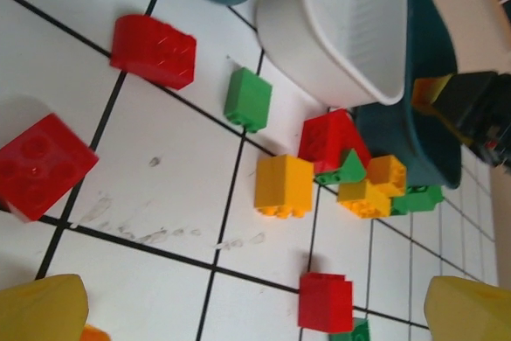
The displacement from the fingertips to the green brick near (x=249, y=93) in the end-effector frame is 0.4 centimetres left, 0.5 centimetres up and 18.8 centimetres forward.
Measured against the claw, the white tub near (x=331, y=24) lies right.
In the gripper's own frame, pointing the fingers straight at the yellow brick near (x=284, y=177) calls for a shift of 2.2 centimetres right and 4.6 centimetres down.
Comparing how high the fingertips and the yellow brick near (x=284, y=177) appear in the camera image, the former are lower.
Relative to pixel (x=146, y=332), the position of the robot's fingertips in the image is higher.
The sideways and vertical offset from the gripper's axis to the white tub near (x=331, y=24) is 8.7 centimetres right and 4.3 centimetres up.
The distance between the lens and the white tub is 38.7 centimetres.
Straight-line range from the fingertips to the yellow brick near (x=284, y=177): 16.0 centimetres.
